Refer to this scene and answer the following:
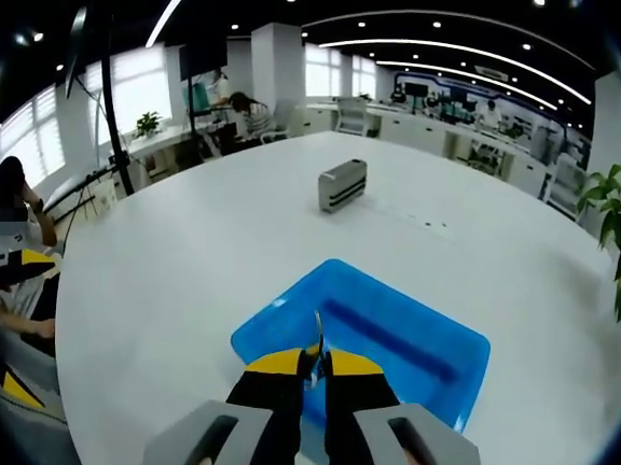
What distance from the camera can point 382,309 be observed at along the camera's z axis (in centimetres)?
18.7

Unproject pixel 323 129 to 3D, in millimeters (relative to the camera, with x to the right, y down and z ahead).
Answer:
(183, -1436, 2949)

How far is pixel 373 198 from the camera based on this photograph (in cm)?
43.2

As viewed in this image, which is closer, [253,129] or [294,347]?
[294,347]

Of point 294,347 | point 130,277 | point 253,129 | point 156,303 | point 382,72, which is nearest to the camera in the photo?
point 294,347

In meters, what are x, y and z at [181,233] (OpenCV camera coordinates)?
(-0.219, 0.000, 0.344)

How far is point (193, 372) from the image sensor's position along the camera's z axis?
0.16m

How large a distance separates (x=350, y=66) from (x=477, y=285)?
701.5cm

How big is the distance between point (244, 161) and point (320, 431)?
2.219 ft

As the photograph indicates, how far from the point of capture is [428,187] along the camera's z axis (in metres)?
0.49

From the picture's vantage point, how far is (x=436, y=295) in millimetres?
231

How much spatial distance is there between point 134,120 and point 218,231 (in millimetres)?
4155

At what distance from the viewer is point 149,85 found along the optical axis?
2.59 m

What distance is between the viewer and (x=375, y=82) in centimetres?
581.0

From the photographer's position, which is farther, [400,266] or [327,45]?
[327,45]

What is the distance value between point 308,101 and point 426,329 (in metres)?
5.83

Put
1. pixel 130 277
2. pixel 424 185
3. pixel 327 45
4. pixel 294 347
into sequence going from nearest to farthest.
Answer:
pixel 294 347, pixel 130 277, pixel 424 185, pixel 327 45

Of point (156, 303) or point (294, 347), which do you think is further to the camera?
point (156, 303)

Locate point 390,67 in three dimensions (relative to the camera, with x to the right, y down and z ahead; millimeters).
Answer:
(2344, -4929, 5137)

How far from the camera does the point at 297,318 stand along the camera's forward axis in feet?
0.64

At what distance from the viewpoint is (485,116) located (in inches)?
128.39

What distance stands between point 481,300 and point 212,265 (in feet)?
1.15

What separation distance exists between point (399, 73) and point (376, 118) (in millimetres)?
4466
